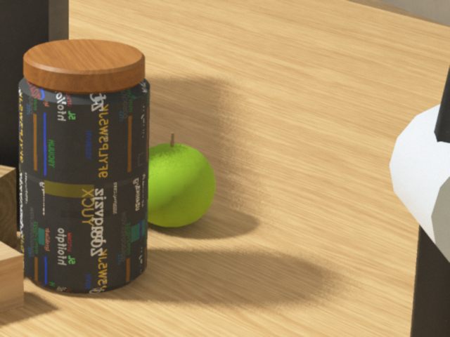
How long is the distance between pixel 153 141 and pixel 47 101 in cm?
33.2

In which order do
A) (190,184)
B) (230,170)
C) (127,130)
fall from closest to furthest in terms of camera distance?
(127,130)
(190,184)
(230,170)

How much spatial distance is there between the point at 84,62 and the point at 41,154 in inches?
2.46

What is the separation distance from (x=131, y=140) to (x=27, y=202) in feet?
0.259

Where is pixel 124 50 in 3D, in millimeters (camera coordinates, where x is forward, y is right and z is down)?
(979, -63, -74)

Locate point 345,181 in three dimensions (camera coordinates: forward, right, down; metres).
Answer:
(1.194, 0.092, 0.010)

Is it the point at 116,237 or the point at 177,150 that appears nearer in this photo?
the point at 116,237

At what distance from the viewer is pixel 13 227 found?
1.044m

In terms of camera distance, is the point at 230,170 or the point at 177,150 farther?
the point at 230,170

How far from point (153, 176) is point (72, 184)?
120 millimetres

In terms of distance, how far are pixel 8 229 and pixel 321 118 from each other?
0.388 meters

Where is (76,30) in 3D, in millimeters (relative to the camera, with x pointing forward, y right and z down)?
(1589, -151, -140)

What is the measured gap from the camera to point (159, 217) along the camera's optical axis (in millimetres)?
1073

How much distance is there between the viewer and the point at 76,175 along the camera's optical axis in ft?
3.120

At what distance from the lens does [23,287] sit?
3.148 ft

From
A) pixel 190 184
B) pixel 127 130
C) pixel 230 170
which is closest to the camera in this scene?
pixel 127 130

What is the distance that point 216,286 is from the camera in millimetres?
1002

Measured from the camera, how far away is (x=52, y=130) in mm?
945

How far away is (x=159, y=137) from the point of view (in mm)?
1279

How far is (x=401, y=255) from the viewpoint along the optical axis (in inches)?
41.72

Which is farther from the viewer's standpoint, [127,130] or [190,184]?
[190,184]

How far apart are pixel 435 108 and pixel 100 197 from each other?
0.271 m

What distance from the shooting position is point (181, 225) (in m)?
1.083
